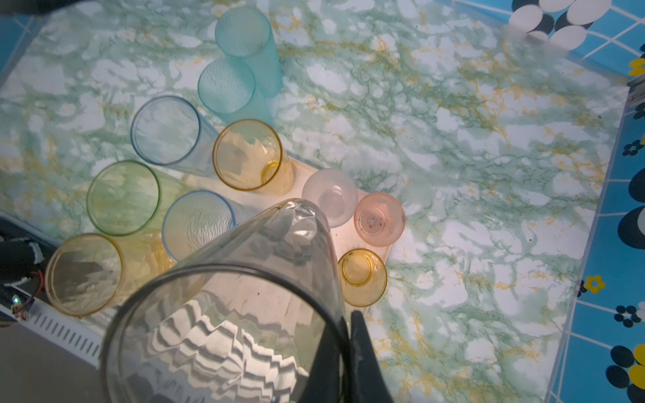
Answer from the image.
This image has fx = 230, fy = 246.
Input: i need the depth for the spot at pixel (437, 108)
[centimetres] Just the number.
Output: 43.3
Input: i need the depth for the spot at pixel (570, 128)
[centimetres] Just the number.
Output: 43.2
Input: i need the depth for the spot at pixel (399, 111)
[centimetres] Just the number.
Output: 43.2
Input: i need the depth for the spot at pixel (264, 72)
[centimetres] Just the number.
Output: 35.4
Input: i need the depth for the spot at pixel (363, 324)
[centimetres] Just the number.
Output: 8.7
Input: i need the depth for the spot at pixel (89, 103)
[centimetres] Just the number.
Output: 42.4
